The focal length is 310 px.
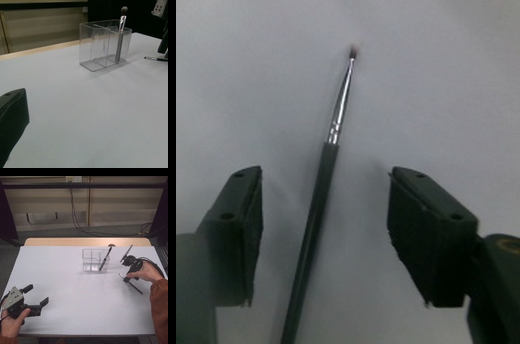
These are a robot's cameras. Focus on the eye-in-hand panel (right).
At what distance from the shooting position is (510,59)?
11.9cm

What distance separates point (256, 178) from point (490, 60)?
0.09 m

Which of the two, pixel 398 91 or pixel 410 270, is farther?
pixel 398 91

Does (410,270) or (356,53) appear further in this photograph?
(356,53)

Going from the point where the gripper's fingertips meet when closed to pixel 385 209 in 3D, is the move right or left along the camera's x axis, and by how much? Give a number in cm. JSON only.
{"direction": "right", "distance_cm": 2.3}

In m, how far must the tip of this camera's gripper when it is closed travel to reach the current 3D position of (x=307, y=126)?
0.02

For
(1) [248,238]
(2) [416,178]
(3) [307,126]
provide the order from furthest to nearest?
(3) [307,126] → (2) [416,178] → (1) [248,238]

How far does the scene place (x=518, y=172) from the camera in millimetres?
127

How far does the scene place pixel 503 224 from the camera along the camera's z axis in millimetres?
130

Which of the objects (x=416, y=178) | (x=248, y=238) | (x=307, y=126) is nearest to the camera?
(x=248, y=238)

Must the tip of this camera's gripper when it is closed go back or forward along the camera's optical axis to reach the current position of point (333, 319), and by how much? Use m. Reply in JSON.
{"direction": "forward", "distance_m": 0.019}

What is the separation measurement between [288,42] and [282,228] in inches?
2.77

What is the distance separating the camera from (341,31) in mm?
111

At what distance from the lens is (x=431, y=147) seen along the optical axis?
12.2 cm

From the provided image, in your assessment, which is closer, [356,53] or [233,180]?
[233,180]

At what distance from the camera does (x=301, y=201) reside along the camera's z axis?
12.0 cm

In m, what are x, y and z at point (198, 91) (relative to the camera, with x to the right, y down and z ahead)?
(-0.056, -0.030, 0.109)

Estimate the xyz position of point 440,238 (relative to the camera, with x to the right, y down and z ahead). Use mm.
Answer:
(20, 14, 71)

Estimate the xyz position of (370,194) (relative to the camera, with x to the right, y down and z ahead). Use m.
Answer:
(0.008, 0.009, 0.123)

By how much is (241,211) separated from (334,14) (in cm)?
7.9

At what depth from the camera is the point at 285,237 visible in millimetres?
122

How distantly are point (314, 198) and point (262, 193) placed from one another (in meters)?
0.02

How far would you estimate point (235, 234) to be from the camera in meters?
0.06

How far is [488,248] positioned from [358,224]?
0.06 m

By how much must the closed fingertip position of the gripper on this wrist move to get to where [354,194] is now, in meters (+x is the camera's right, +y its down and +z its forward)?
(0.011, 0.002, 0.010)

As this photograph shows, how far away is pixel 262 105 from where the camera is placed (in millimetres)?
112
